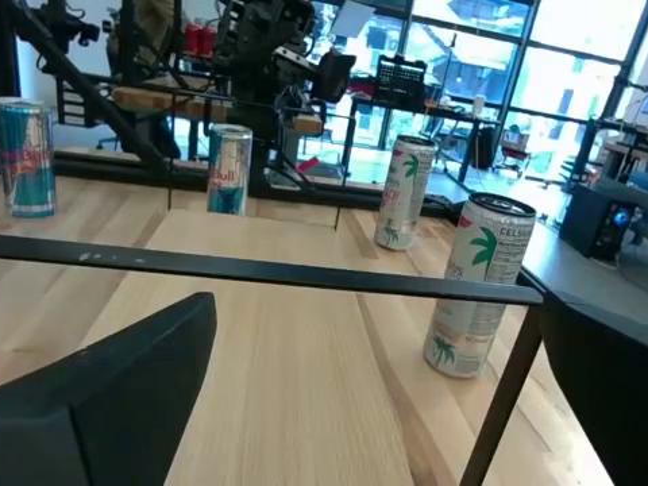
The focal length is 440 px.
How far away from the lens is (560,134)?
4.043 meters

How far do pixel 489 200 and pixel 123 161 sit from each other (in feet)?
2.021

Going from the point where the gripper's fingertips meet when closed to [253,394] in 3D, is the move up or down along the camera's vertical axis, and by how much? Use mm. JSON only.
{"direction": "down", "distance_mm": 93}

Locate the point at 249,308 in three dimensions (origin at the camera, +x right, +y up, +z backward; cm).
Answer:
(-7.2, -6.3, -42.5)

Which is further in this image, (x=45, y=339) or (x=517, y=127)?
(x=517, y=127)

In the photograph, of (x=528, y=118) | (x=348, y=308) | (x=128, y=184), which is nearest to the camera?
(x=348, y=308)

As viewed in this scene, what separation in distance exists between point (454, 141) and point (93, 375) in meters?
4.045

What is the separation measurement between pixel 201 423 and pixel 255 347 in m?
0.089

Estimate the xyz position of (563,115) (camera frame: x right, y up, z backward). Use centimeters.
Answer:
(227.8, 121.4, -404.1)

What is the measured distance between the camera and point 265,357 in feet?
1.197

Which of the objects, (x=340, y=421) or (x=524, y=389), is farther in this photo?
(x=524, y=389)

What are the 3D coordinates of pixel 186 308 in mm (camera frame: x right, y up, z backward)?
(-29, -14, -94)

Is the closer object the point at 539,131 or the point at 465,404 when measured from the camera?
the point at 465,404

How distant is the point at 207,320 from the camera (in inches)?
3.92

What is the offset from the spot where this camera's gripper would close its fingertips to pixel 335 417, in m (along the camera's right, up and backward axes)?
(-0.008, -0.107, -0.206)

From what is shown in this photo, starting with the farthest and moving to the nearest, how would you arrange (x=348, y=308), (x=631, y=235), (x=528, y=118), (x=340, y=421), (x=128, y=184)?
(x=528, y=118) > (x=631, y=235) > (x=128, y=184) > (x=348, y=308) > (x=340, y=421)

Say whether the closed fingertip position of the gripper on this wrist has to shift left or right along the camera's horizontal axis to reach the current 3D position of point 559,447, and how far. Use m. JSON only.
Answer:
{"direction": "right", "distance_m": 0.162}

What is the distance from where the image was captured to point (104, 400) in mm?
62

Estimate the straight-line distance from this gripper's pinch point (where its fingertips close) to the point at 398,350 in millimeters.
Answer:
307

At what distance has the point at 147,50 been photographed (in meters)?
2.076

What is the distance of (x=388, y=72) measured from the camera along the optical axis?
134.92 inches

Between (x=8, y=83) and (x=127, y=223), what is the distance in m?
0.367

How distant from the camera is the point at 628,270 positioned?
2935 mm

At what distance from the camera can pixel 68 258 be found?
12.2 centimetres

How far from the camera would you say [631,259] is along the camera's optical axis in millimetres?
3142

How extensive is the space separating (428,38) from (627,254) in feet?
7.973

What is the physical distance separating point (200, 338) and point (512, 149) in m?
4.466
